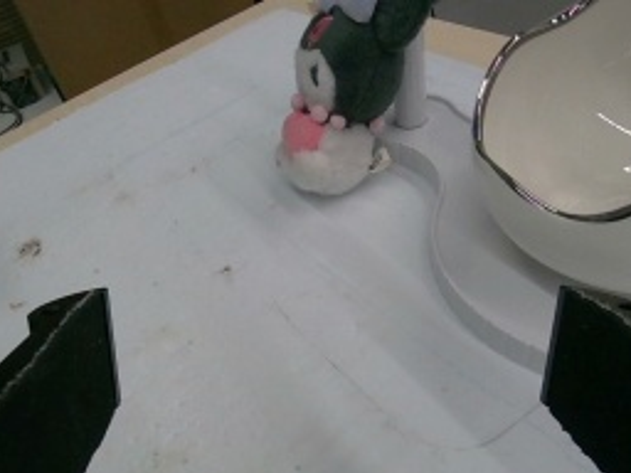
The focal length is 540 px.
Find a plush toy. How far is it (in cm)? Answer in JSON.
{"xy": [358, 33], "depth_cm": 26.6}
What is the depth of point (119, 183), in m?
0.401
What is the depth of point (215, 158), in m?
0.392
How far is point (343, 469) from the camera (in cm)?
21.2
